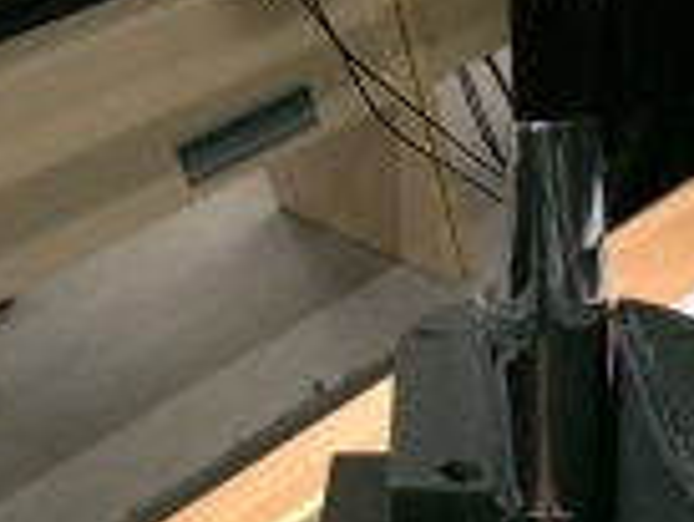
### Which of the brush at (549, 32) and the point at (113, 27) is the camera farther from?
That would be the point at (113, 27).

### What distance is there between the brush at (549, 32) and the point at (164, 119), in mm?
approx 1393 mm

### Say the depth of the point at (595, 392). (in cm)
About 9.3 cm from the camera.

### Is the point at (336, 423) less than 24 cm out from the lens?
No.

